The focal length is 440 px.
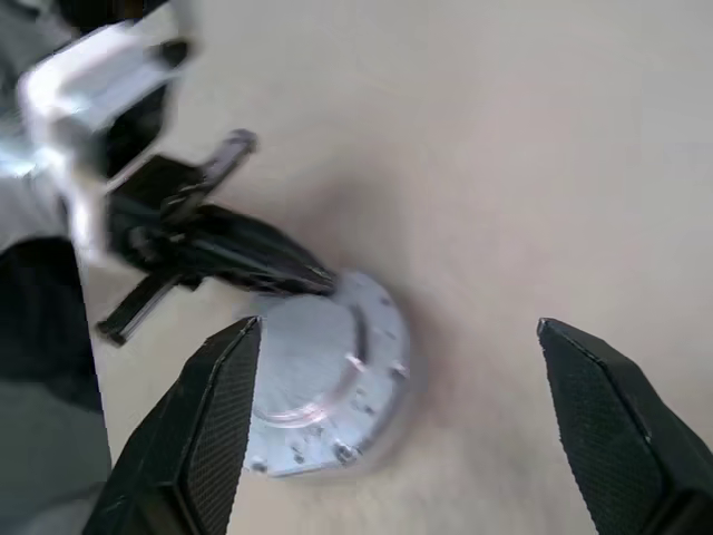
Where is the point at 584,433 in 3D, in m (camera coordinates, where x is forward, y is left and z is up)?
(0.080, -0.042, -0.030)

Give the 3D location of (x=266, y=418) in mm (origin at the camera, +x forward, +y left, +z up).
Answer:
(166, 33, -57)

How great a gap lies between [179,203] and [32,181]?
0.085 meters

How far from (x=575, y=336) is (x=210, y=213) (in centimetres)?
15.4

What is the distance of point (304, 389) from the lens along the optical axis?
0.164m

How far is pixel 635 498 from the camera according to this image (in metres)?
0.065

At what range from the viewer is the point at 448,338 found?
7.77 inches

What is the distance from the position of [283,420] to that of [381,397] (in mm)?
38

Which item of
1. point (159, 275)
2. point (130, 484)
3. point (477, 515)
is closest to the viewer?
point (130, 484)

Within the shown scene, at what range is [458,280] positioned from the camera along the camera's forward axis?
0.700 feet

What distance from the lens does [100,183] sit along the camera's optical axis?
17.5cm

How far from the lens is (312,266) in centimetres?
18.6

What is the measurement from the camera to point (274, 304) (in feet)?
0.622

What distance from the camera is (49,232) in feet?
0.746

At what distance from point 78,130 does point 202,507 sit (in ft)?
0.469

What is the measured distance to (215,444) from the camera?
72 mm

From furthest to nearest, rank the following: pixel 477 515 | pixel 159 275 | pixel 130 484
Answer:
pixel 159 275
pixel 477 515
pixel 130 484

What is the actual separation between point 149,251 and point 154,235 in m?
0.014

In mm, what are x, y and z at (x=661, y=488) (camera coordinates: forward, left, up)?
(60, -42, -30)

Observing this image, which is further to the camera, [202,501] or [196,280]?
[196,280]

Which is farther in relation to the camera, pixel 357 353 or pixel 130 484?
pixel 357 353

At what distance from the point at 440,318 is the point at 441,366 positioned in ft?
0.077

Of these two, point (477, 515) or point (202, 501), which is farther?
point (477, 515)
